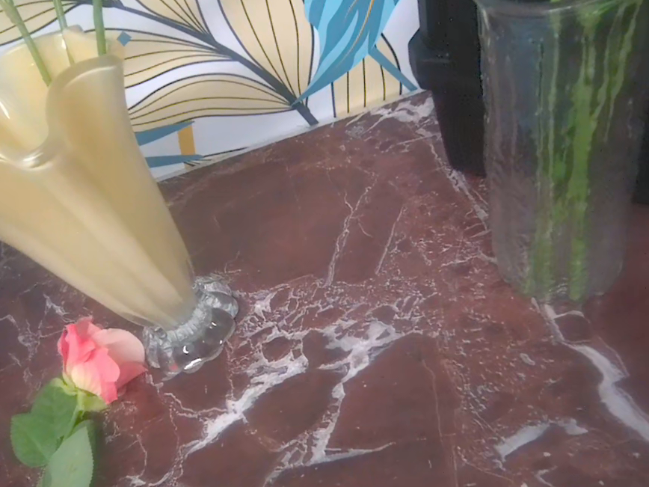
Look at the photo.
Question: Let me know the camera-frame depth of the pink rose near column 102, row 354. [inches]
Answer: About 16.2 inches

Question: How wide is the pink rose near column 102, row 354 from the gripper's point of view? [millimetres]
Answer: About 68 millimetres

